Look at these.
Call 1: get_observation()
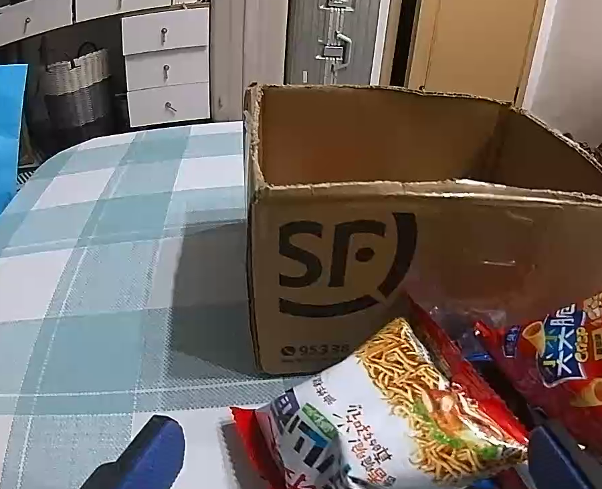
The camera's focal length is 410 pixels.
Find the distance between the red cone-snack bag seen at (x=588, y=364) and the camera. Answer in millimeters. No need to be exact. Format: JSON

{"estimate_mm": 177}

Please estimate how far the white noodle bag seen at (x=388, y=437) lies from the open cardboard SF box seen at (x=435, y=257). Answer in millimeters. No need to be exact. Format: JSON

{"estimate_mm": 105}

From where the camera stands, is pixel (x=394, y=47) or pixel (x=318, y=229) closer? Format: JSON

{"estimate": "pixel (x=318, y=229)"}

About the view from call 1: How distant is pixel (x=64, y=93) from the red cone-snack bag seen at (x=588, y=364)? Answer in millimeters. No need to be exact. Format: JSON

{"estimate_mm": 2682}

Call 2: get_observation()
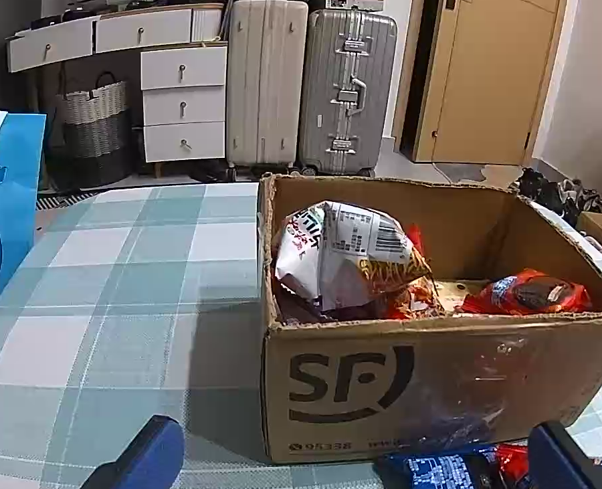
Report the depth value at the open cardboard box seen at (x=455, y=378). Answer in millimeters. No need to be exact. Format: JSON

{"estimate_mm": 239}

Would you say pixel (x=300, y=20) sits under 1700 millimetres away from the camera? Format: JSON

{"estimate": false}

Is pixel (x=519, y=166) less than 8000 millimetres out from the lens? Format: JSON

{"estimate": true}

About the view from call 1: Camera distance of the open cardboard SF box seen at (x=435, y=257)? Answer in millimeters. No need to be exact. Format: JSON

{"estimate_mm": 226}

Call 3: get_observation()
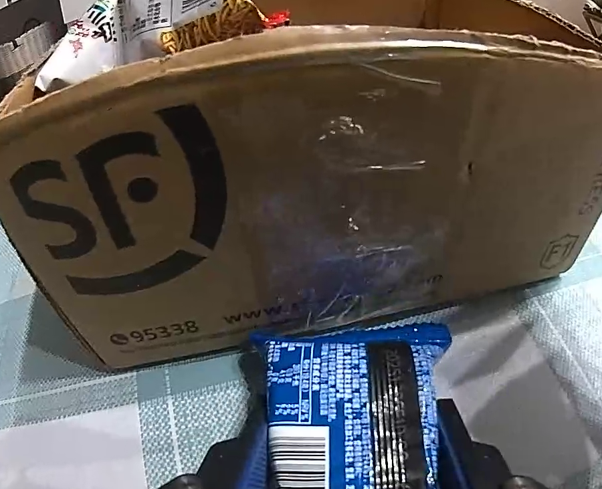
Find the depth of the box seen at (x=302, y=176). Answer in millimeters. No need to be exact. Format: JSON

{"estimate_mm": 131}

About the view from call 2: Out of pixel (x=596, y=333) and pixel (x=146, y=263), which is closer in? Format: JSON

{"estimate": "pixel (x=596, y=333)"}

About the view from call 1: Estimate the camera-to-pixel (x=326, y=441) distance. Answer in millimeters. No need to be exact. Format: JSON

{"estimate_mm": 180}

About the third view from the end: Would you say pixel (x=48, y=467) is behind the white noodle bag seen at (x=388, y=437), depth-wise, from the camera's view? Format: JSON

{"estimate": true}

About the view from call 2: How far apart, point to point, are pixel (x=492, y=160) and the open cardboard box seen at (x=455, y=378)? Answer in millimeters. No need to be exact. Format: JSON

{"estimate_mm": 3419}

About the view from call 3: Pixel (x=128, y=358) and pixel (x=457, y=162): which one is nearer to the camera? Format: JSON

{"estimate": "pixel (x=457, y=162)"}

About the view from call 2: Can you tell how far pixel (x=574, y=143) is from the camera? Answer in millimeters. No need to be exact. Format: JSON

{"estimate_mm": 2766}

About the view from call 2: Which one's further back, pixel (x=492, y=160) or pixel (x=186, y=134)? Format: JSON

{"estimate": "pixel (x=492, y=160)"}

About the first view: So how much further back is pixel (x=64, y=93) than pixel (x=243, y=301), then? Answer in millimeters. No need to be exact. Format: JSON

{"estimate_mm": 1727}

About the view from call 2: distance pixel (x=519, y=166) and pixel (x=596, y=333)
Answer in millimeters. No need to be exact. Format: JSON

{"estimate_mm": 3570}

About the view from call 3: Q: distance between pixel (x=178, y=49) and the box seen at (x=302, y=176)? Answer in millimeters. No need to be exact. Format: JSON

{"estimate_mm": 118}

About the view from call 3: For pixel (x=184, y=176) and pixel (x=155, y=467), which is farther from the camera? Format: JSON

{"estimate": "pixel (x=155, y=467)"}

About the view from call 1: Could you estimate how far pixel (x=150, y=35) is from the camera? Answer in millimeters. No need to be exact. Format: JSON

{"estimate_mm": 2017}

